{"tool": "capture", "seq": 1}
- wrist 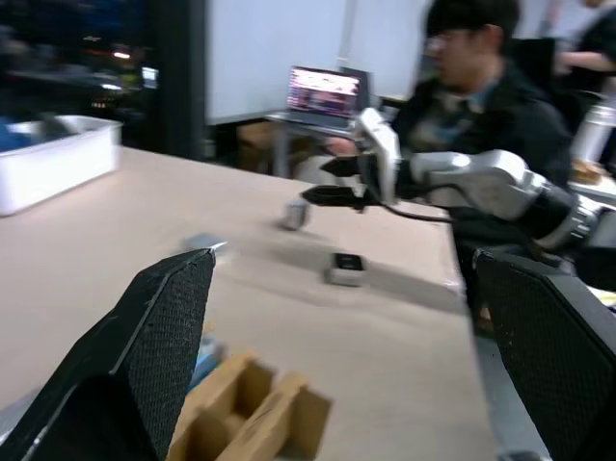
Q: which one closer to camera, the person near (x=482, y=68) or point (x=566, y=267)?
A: point (x=566, y=267)
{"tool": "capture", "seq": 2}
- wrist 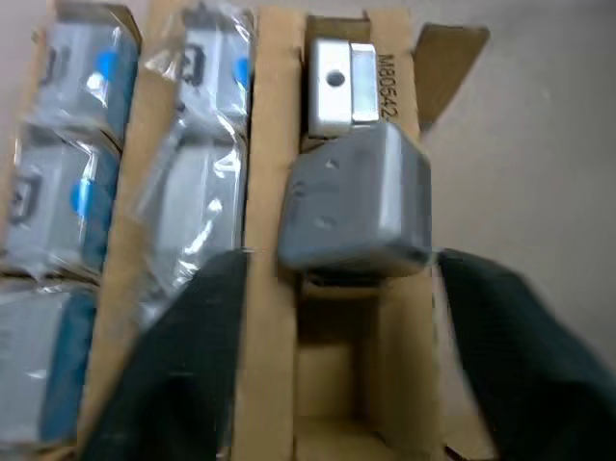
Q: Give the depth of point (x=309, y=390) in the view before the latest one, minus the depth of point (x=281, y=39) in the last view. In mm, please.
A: 98
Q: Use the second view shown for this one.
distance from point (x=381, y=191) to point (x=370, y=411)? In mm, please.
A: 71
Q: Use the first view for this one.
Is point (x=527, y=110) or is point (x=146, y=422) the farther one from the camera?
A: point (x=527, y=110)
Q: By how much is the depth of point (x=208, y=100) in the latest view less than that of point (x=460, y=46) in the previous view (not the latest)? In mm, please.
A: 793
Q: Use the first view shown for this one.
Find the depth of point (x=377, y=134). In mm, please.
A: 411
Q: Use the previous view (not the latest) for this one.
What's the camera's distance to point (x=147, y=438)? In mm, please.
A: 64
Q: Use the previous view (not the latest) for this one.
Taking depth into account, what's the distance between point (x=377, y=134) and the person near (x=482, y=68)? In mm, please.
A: 690
